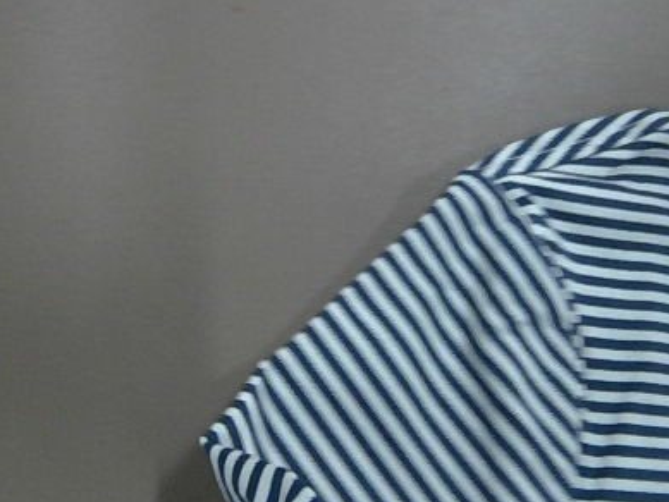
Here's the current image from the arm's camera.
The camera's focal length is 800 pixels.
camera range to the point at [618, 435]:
0.23 m
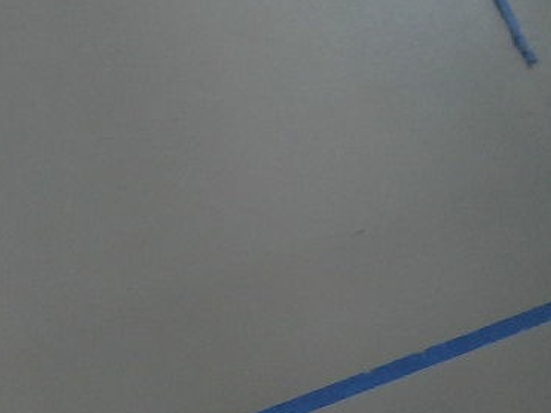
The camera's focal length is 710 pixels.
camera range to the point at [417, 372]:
0.41 m
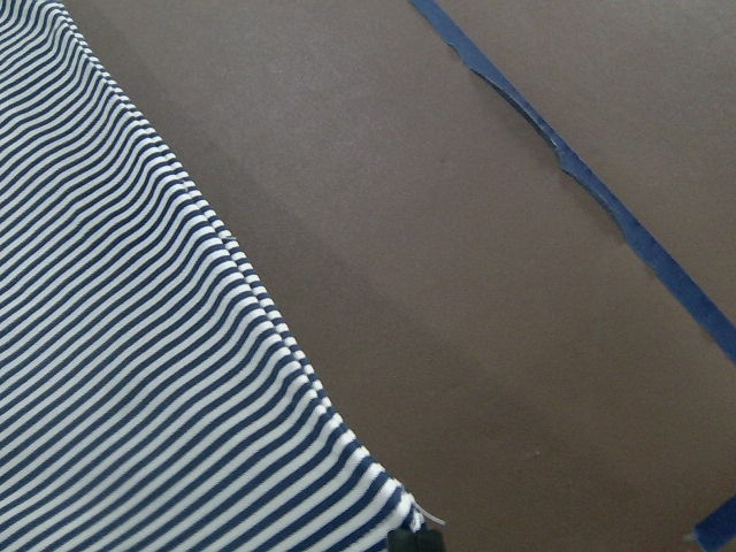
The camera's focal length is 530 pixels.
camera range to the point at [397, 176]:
0.24 m
